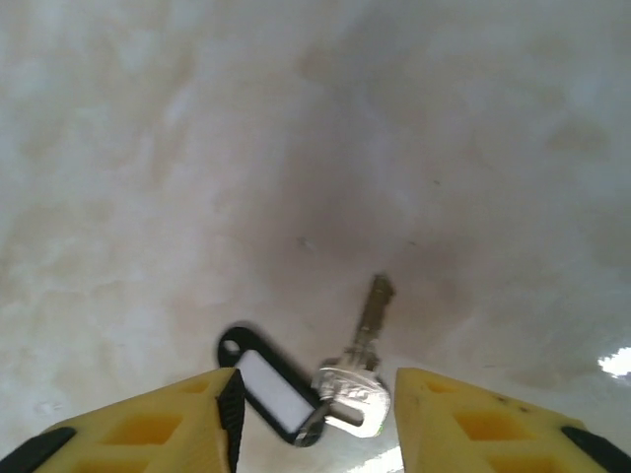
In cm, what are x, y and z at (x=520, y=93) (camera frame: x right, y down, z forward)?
(5.5, -4.0, 10.4)

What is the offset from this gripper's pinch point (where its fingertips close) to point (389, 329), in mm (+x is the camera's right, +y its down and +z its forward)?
(22, -8, 27)

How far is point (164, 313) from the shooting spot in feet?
0.495

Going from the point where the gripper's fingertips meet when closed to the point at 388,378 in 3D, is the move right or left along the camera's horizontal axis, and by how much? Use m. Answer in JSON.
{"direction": "right", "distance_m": 0.022}

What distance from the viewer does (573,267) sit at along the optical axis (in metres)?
0.102

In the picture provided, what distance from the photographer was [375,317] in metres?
0.122

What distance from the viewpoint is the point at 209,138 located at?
0.454 feet

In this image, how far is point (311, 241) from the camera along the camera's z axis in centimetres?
12.8

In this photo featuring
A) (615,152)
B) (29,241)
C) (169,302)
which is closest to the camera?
(615,152)

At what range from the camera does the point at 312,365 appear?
0.130 m

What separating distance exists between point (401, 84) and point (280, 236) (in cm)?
6.1

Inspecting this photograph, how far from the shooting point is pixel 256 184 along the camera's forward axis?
0.133 meters

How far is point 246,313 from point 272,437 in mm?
45

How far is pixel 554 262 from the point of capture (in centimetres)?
10.3

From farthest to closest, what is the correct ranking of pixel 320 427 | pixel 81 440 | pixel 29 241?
1. pixel 29 241
2. pixel 320 427
3. pixel 81 440

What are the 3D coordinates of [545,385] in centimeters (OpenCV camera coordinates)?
(6.3, 4.0, 10.6)

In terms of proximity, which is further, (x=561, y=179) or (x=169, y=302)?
(x=169, y=302)

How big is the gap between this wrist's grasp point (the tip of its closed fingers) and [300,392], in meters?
0.040

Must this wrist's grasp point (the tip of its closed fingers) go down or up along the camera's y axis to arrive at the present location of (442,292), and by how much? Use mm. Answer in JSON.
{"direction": "up", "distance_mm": 20}

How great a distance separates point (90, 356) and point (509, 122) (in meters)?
0.183

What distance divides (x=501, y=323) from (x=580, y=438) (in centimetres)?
5.0

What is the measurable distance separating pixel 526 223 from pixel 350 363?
67mm

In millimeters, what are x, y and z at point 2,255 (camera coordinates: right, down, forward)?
(-150, 7, 183)

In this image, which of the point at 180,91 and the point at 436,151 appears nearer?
the point at 436,151

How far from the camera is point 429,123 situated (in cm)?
11.2

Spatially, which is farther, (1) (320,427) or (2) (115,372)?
(2) (115,372)

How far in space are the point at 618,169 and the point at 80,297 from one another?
0.196 m
